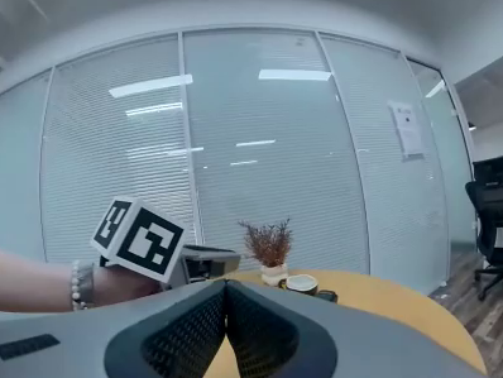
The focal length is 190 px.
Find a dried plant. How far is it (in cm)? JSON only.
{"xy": [269, 242], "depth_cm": 68.4}
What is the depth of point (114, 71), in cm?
108.6
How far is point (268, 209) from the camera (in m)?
1.052
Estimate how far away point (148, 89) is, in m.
1.083
